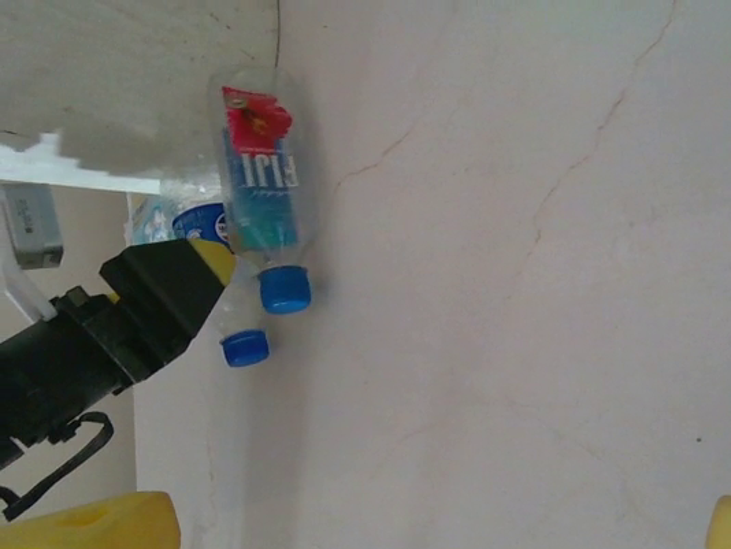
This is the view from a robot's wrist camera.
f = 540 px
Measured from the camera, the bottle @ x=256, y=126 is thirteen inches away.
